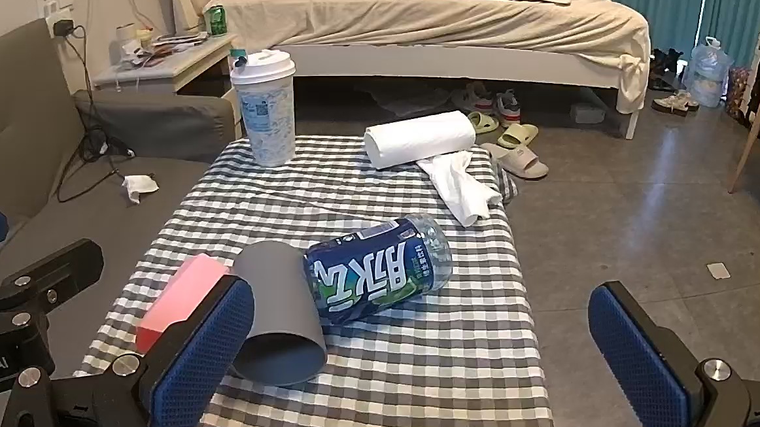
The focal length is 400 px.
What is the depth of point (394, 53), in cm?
159.7
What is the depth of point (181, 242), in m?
0.384
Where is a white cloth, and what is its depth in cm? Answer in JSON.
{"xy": [464, 195], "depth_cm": 44.2}
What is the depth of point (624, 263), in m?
1.075
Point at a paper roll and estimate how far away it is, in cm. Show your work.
Position in the image: (428, 136)
Edges: (414, 118), (423, 157)
Size in the image = sqrt((423 - 414)^2 + (157 - 118)^2) = 40 px
Physical size: about 5.5 cm
Distance = focal length * physical size / size in the image = 400 * 5.5 / 40 = 55.0 cm
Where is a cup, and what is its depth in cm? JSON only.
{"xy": [261, 77], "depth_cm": 45.4}
